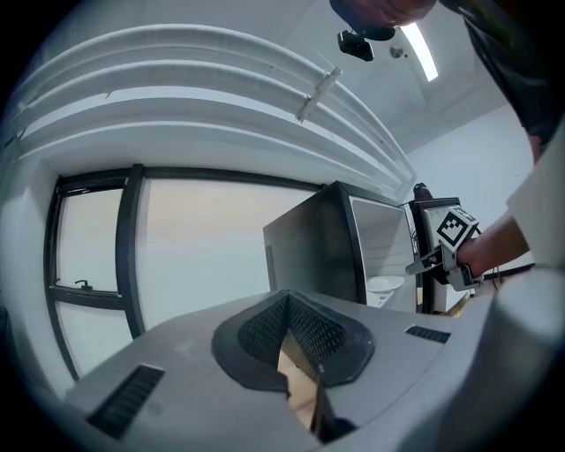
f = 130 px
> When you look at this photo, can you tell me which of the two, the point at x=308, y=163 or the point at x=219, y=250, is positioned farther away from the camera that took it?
The point at x=308, y=163
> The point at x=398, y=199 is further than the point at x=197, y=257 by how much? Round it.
Approximately 141 centimeters
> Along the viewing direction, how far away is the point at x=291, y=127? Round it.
Approximately 89 centimeters
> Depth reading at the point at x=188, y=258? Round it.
Approximately 72 centimeters
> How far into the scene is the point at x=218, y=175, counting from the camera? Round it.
Approximately 91 centimeters
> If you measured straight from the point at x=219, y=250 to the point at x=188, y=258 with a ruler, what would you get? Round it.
Approximately 20 centimeters
